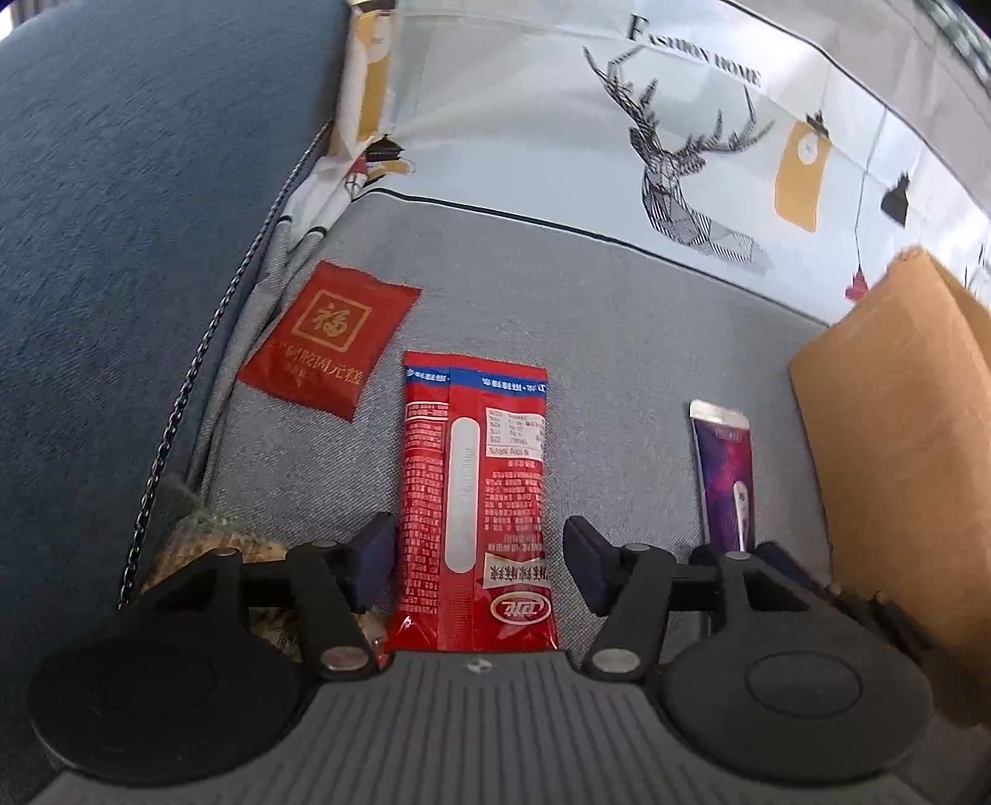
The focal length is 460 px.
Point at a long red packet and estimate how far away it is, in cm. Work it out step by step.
Pixel: (475, 488)
Edge pixels: (402, 501), (541, 502)
Size in pixels = √((541 − 402)² + (502 − 501)²) = 139 px
True size ≈ 5.2 cm
Depth = focal length × true size ÷ size in pixels = 460 × 5.2 ÷ 139 = 17.2 cm
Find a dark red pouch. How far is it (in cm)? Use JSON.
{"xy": [326, 337], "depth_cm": 19.3}
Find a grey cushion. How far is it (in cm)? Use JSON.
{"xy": [619, 322], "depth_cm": 24.2}
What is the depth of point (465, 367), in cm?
19.7
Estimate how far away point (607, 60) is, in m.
0.278
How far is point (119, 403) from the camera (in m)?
0.100
